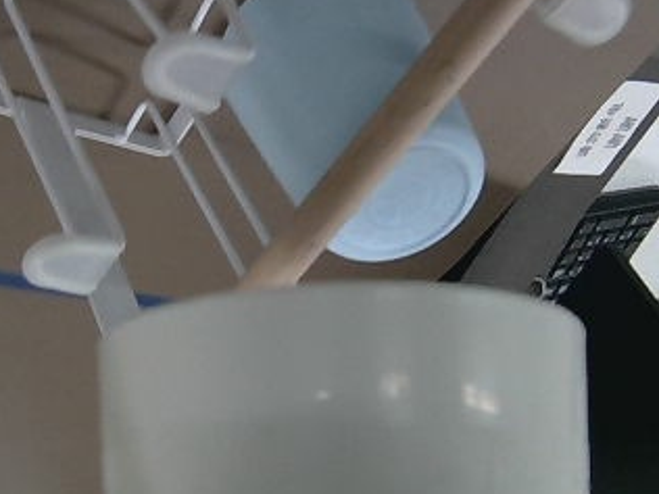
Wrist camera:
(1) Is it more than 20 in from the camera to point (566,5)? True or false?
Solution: false
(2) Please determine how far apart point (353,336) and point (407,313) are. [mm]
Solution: 7 mm
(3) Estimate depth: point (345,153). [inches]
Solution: 10.2 in
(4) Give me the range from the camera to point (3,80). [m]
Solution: 0.359 m
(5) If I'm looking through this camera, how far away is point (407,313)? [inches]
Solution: 4.4 in
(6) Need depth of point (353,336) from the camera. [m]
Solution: 0.110 m
